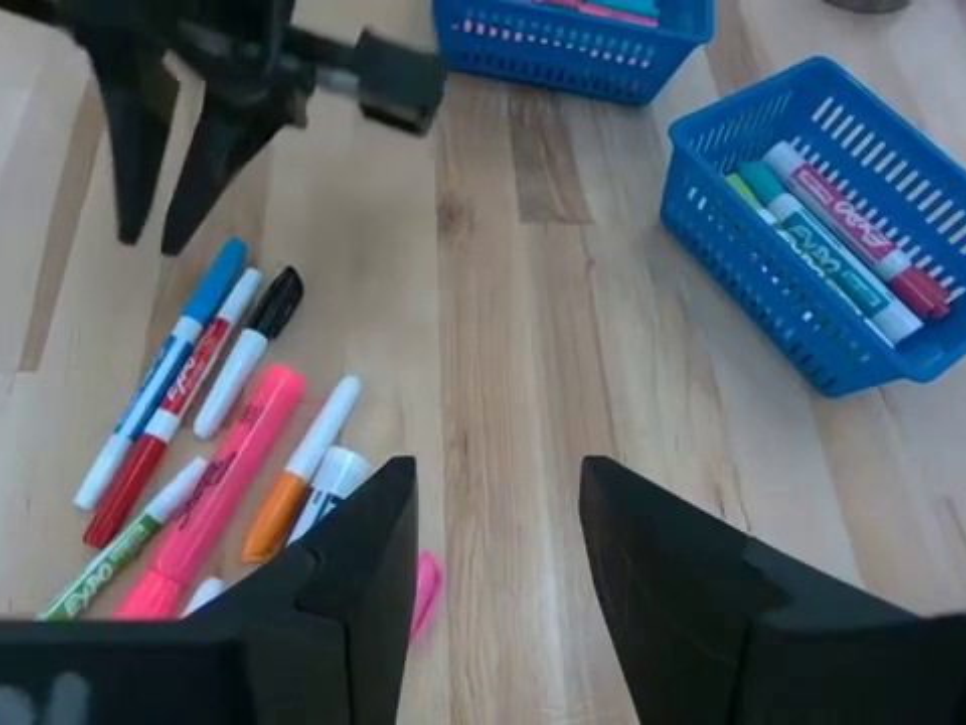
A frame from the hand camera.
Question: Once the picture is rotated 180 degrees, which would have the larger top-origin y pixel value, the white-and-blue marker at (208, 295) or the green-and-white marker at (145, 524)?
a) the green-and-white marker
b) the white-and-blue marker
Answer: b

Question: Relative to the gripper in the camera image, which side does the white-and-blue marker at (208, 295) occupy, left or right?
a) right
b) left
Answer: b

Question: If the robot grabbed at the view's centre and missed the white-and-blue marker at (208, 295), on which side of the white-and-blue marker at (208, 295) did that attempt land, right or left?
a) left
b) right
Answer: b

